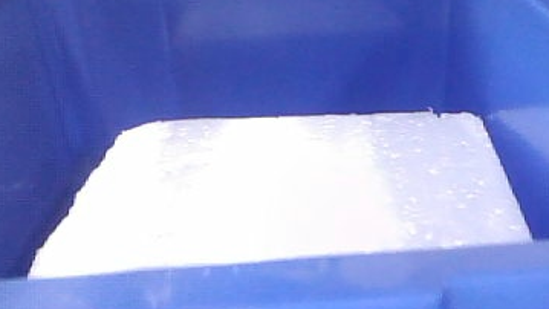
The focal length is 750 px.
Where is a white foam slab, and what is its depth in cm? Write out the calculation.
Location: (285, 195)
Endpoints: (73, 202), (503, 169)
Span in the image = √((503 − 73)² + (202 − 169)²) = 431 px
True span ≈ 24.6 cm
Distance = focal length × true span / span in the image = 750 × 24.6 / 431 = 42.8 cm
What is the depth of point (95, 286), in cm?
19.7
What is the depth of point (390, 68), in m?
0.624
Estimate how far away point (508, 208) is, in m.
0.401
